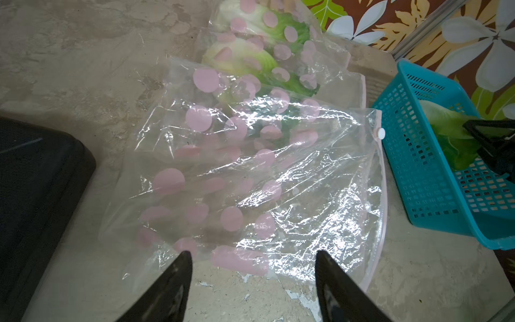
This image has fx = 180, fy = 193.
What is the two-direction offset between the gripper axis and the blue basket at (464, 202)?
32.4cm to the right / 9.6cm down
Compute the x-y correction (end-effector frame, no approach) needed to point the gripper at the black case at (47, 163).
17.7cm to the left / 1.6cm up
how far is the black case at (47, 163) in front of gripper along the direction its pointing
7.2cm
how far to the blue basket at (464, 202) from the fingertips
37.3cm
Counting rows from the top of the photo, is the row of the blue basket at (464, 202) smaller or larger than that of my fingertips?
smaller
